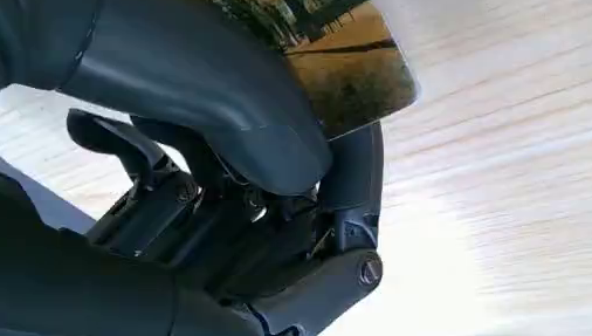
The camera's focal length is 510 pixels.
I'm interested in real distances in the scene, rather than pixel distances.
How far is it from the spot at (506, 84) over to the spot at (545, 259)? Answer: Roughly 0.12 m.
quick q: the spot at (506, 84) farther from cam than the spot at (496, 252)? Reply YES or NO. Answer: NO.
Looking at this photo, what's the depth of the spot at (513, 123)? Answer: Roughly 0.16 m.
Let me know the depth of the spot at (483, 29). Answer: Roughly 0.13 m.
